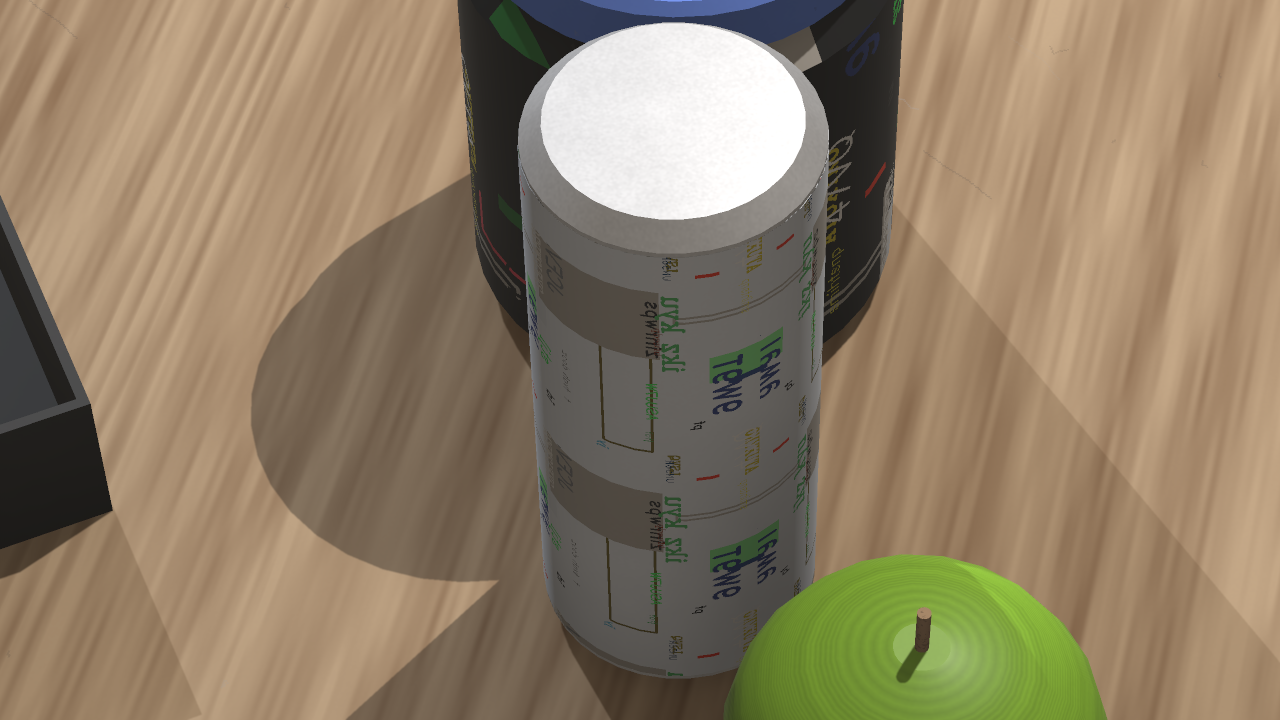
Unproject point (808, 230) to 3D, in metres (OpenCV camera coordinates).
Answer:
(0.029, -0.022, 0.647)

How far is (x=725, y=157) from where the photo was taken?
25.17 inches

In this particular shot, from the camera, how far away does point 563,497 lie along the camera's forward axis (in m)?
0.702

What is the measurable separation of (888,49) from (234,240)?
0.513 ft

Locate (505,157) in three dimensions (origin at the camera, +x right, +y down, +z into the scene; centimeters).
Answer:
(-2.6, -4.0, 74.3)

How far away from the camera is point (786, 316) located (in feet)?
2.156

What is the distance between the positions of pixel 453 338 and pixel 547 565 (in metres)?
0.074

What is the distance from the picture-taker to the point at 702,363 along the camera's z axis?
0.655 metres

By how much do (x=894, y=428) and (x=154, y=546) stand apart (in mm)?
151

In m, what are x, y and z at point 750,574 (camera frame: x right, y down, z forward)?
(0.021, 0.040, 0.709)

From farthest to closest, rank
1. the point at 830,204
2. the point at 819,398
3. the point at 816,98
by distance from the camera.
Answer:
the point at 830,204
the point at 819,398
the point at 816,98

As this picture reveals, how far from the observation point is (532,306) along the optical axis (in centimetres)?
67.1

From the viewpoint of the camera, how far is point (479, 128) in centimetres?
75.0

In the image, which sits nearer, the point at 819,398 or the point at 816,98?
the point at 816,98

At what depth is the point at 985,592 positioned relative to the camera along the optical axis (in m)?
0.673

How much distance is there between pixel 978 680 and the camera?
2.158ft

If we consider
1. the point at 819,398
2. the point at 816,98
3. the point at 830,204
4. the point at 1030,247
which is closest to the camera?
the point at 816,98

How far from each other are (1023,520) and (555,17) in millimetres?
143

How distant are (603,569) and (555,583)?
0.079 feet

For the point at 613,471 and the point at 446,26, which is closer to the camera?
the point at 613,471

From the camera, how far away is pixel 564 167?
25.14 inches

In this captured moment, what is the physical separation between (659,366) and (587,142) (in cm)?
4.2
